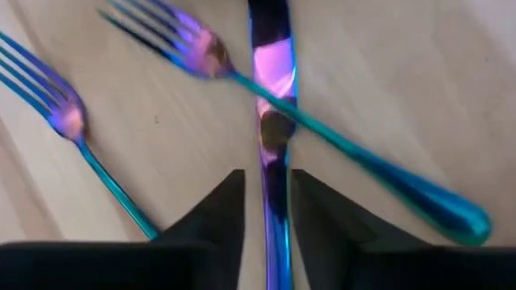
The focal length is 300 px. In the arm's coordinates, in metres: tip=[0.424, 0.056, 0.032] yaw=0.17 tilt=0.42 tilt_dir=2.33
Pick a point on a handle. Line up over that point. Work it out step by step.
Handle: pixel (273, 207)
Spot straight below the gripper: (279, 165)
Offset right in the picture: about -0.003 m
Offset up in the picture: about -0.020 m
Picture right, in the arm's axes = (cos(yaw), sin(yaw)) = (cos(0.17), sin(0.17)) = (0.986, 0.169)
Picture up, in the arm's axes = (-sin(yaw), cos(yaw)) = (-0.169, 0.986)
Move = offset right * picture right + offset up * picture up = -0.003 * (0.986, 0.169) + (-0.020) * (-0.169, 0.986) = (0.000, -0.020) m
Target = tip + move = (0.424, 0.056) + (0.000, -0.020) = (0.424, 0.036) m
Distance to move = sqrt(0.000^2 + (-0.020)^2) = 0.02000 m
Already lined up (within 0.02 m)? 0.02000 >= 0.02, so no
